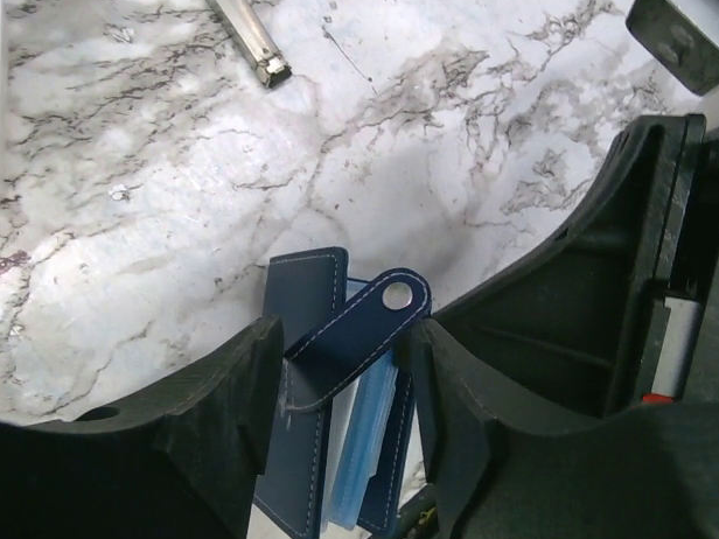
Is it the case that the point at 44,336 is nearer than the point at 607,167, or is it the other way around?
the point at 607,167

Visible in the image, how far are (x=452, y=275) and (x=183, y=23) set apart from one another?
19.1 cm

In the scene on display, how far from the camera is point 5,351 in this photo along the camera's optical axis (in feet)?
0.58

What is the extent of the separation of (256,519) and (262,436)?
0.431 ft

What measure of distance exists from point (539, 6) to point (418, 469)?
315 mm

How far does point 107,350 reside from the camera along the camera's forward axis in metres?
0.19

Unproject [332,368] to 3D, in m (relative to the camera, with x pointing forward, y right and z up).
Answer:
(0.146, -0.009, -0.032)

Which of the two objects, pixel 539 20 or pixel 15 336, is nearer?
pixel 15 336

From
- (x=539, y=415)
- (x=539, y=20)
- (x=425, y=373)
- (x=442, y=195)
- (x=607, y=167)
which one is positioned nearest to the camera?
(x=539, y=415)

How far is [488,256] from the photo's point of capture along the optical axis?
288 mm

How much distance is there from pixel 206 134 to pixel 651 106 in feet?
1.17

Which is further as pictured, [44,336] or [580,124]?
[580,124]

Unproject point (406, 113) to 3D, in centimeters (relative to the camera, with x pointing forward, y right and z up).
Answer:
(26.2, 2.7, 8.9)

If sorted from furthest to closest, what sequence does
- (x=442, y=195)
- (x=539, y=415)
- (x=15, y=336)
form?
(x=442, y=195), (x=15, y=336), (x=539, y=415)

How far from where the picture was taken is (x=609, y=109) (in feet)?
1.13

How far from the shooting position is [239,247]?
21.9 centimetres

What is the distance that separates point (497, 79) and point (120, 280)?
250 mm

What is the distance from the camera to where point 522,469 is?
1.92 inches

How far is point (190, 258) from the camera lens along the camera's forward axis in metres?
0.21

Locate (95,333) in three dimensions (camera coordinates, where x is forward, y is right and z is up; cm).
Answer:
(19.2, -11.1, -2.7)

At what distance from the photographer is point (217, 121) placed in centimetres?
21.5

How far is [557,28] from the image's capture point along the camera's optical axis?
0.32m

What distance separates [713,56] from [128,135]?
0.728 ft
